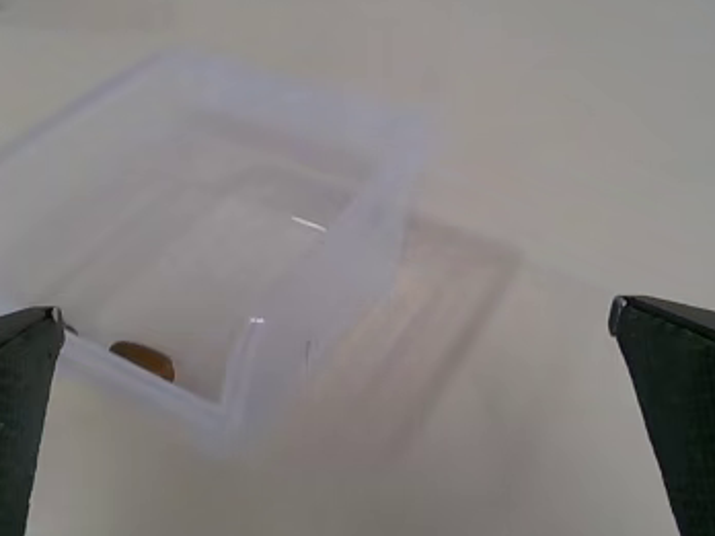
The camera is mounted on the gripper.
From where this photo was taken, how far away is pixel (358,288)?
9.9 inches.

Pixel (161,5) — depth?
16.0 inches.

Find the distance between pixel (128,302) and pixel (487,366).
4.2 inches.

